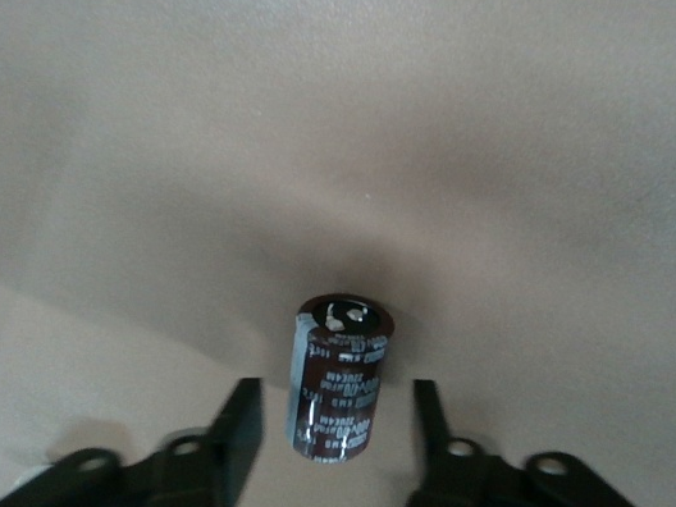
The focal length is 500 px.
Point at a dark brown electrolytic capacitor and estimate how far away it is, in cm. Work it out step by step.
Position in the image: (339, 377)
Opposite edges: (328, 462), (348, 294)
Size in the image = √((348 − 328)² + (462 − 294)²) = 169 px
Actual size ≈ 5.3 cm
Distance from the camera = focal length × actual size / size in the image = 500 × 5.3 / 169 = 15.7 cm
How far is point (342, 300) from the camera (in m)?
0.163
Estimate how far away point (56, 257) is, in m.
0.181
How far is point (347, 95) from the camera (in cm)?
14.5
